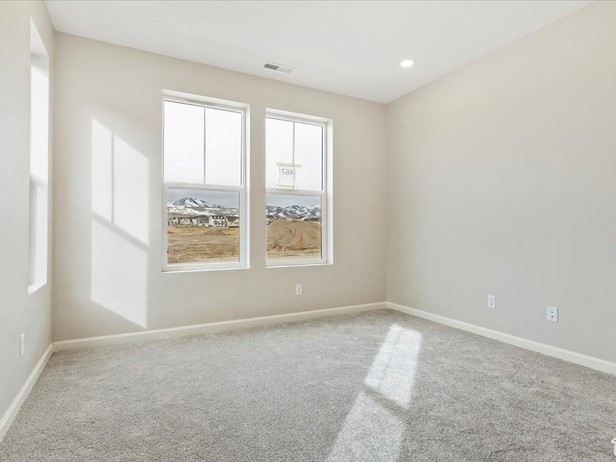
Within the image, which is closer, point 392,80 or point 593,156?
point 593,156

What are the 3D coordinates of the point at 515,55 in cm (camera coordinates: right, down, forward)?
(183, -155, 310)

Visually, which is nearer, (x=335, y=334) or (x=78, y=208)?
(x=78, y=208)

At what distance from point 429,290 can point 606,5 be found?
2800 millimetres

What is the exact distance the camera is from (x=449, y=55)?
10.9ft

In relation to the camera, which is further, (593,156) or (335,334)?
(335,334)

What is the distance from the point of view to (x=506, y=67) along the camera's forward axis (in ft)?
10.4

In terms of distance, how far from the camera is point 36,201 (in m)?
2.53

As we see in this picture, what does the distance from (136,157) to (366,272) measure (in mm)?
2920

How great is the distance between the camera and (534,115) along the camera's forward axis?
298cm

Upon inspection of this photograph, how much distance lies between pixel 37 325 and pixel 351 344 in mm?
2408

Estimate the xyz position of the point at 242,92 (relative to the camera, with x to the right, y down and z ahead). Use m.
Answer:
(-0.70, -1.48, 3.61)

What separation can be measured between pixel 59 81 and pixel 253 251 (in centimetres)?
229

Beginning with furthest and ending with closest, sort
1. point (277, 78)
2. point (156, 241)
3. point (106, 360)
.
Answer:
point (277, 78) → point (156, 241) → point (106, 360)

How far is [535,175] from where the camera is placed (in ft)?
9.76

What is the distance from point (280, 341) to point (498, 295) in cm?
206

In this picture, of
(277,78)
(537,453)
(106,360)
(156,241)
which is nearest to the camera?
(537,453)

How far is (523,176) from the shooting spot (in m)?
3.06

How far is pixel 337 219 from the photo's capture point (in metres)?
4.19

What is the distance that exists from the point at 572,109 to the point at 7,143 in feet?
12.4

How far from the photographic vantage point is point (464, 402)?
79.9 inches

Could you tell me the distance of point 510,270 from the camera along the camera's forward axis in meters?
3.15

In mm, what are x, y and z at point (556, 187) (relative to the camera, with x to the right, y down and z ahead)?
(1997, -348, 2829)
